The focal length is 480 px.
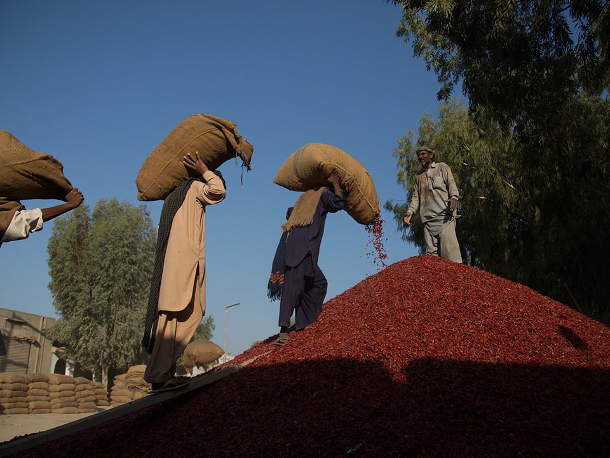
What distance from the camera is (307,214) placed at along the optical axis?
537cm

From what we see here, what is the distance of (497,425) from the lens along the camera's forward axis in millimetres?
3084

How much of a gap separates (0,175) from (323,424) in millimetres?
3135

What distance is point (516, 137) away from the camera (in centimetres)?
1084

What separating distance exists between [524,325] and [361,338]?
1.73m

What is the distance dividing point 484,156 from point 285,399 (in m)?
13.5

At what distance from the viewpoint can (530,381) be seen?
3737 mm

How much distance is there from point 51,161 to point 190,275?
5.10 feet

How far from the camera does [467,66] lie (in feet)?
31.5

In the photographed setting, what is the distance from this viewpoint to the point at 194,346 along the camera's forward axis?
1235 cm

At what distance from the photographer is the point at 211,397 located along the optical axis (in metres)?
3.92

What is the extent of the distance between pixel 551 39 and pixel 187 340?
28.4 feet

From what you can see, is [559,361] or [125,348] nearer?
[559,361]

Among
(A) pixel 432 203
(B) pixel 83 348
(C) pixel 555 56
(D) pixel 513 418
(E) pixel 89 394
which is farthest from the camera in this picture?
(B) pixel 83 348

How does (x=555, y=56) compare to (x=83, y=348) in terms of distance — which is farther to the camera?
(x=83, y=348)

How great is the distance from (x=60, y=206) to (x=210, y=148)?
4.50 feet

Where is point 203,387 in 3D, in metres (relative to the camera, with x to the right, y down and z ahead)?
(-0.89, 1.39, 4.20)

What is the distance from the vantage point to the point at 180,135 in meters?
4.38

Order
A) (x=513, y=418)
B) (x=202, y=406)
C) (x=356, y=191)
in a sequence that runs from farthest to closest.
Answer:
(x=356, y=191)
(x=202, y=406)
(x=513, y=418)

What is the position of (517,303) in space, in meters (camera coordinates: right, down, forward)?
(2.39, 0.84, 5.42)

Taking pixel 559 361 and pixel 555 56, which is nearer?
pixel 559 361

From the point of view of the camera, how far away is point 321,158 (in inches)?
217

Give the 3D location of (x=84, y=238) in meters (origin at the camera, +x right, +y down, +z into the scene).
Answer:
(-12.92, 0.57, 27.96)
